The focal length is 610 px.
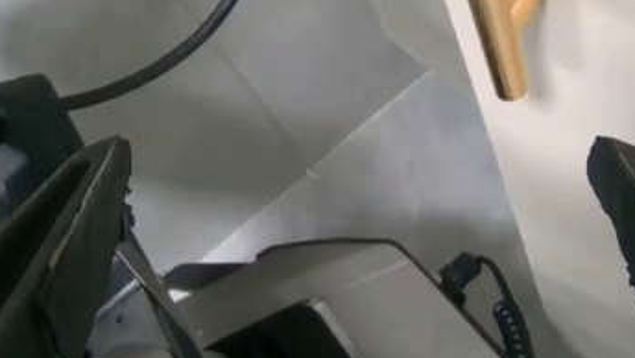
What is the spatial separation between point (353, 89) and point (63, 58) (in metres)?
0.39

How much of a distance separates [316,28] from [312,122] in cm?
14.8

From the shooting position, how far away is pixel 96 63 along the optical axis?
670 mm

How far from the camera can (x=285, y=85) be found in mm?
806

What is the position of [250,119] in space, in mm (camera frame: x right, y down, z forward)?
(-88, -81, 812)

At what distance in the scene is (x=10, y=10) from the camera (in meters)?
0.59

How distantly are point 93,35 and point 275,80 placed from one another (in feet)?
0.78

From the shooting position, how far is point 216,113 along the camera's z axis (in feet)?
2.57

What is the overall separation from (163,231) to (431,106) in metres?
0.43

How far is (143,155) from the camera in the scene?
2.544 ft

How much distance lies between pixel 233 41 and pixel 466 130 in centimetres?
35.3

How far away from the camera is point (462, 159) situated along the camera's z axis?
0.84 m

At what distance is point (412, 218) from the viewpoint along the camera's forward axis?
32.67 inches

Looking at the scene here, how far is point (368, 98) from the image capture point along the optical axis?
34.87 inches

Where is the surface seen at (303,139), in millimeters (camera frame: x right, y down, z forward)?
(-18, -58, 879)

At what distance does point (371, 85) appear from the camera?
0.87 m

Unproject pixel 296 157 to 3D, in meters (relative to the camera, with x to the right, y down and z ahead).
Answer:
(-0.029, -0.032, 0.895)

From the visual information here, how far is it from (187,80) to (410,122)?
1.132 ft
